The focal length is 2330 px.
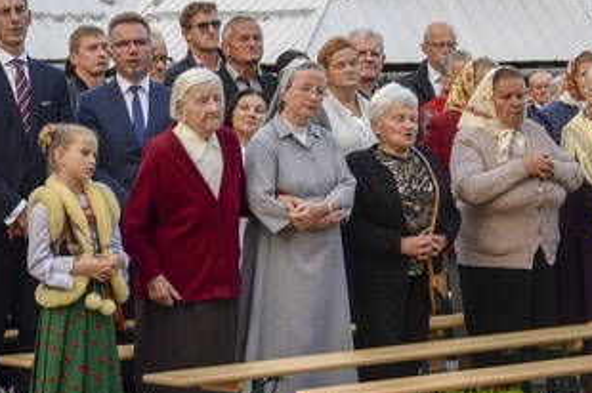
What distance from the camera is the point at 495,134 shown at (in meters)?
12.5

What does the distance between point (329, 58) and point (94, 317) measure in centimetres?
250

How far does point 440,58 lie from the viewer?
1601cm

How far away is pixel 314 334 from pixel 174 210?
100 cm

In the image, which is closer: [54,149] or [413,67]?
[54,149]

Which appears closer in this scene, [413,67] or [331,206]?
[331,206]

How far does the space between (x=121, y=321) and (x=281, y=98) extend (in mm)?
1575

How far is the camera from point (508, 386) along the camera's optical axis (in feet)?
37.7

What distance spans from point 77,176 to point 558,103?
5.16 m

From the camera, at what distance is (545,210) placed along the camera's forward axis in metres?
12.5

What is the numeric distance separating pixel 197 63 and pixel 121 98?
3.38 ft

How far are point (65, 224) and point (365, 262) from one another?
1.75 meters

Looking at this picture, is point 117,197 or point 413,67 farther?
point 413,67

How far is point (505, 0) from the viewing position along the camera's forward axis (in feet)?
93.3

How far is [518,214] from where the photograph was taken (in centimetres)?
1239

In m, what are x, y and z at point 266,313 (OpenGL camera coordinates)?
(-0.15, -0.59, -11.76)

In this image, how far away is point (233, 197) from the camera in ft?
37.7

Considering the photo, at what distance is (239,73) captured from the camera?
13504 mm

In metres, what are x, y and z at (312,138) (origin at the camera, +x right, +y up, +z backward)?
(0.08, 0.30, -11.89)

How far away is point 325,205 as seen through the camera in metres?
11.6

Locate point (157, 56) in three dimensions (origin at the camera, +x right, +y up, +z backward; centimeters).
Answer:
(-88, 90, -1485)
